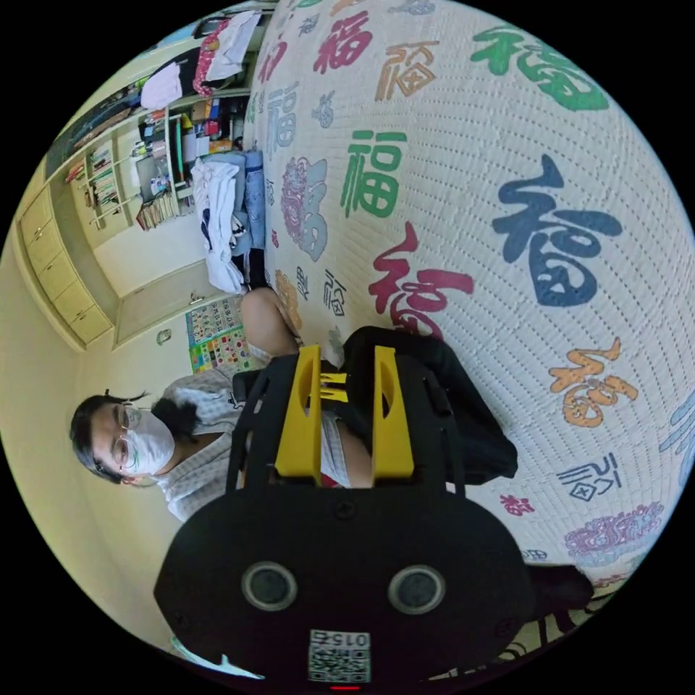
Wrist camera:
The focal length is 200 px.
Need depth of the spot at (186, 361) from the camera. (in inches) around 53.8 inches
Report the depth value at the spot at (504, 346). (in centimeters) around 11.2 centimeters
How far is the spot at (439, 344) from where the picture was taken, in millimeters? around 154 millimeters
